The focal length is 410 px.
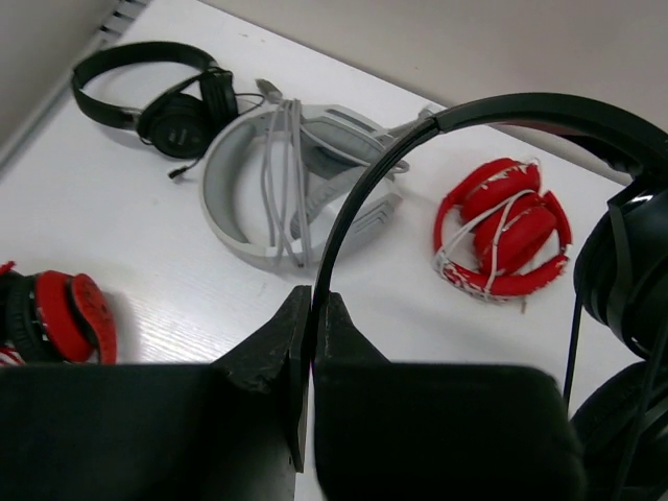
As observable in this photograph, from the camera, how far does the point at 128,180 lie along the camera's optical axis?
0.453m

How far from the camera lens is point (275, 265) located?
1.325 ft

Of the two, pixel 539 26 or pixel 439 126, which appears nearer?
pixel 439 126

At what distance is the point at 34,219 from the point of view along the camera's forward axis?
1.399ft

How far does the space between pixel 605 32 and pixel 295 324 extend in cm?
44.6

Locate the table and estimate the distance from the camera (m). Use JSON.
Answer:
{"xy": [125, 240], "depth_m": 0.432}

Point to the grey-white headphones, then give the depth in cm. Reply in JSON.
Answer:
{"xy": [272, 188], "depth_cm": 46.0}

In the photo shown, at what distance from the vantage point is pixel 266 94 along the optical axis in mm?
497

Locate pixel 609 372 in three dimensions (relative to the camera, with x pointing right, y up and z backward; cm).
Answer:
(30.6, -13.1, -45.2)

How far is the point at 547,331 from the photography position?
45.8 centimetres

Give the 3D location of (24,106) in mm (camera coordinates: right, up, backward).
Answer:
(-373, 177, -489)

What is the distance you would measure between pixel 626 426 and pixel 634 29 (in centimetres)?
39.2

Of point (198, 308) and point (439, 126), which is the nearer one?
point (439, 126)

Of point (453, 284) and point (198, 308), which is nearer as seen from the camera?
point (198, 308)

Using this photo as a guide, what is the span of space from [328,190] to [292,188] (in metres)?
0.040

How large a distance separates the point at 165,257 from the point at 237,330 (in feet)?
0.360

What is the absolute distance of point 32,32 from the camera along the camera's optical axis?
0.470 metres

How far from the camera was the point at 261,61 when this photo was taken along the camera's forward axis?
527 mm

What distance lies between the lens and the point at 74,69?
1.428ft
